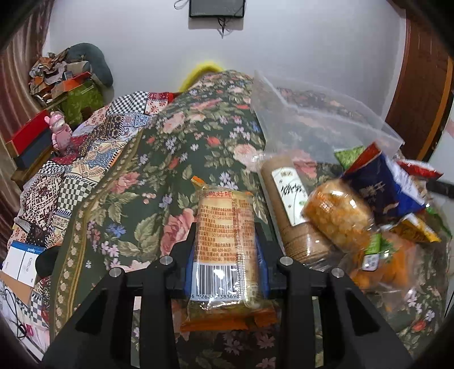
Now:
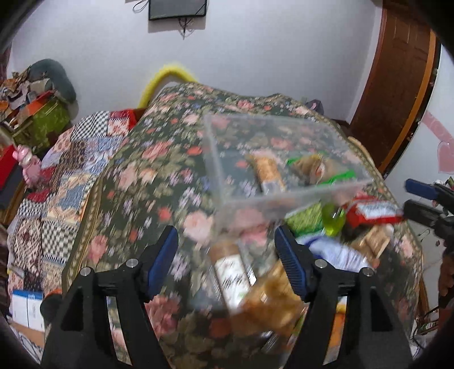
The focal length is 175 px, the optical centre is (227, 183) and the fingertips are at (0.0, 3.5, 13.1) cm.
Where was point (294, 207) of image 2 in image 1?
[341, 143]
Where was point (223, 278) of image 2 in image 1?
[281, 185]
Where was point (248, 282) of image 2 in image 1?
[308, 195]
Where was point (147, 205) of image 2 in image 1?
[194, 135]
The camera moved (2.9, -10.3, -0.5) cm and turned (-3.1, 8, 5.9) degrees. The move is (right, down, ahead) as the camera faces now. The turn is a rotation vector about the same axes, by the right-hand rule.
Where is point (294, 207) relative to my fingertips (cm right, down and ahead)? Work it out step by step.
In image 1: (341, 143)
Lens distortion: too large to triangulate
Depth by eye: about 20.3 cm
Right of the camera: about 8.3 cm
Down from the camera: about 3.0 cm
Offset = (right, down, depth) - fingertips = (8.3, 3.0, 20.3) - (0.0, 3.5, 13.1) = (8.3, -0.5, 7.2) cm
Between the fingers? no
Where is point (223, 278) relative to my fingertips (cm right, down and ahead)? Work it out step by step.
In image 1: (281, 185)
Lens distortion: too large to triangulate
Depth by eye: about 15.4 cm
Right of the camera: about -0.4 cm
Down from the camera: about 9.4 cm
Offset = (right, down, depth) - fingertips = (-0.4, 9.4, 15.4) - (0.0, 3.5, 13.1) = (-0.4, 5.9, 2.3) cm
Between the fingers? no
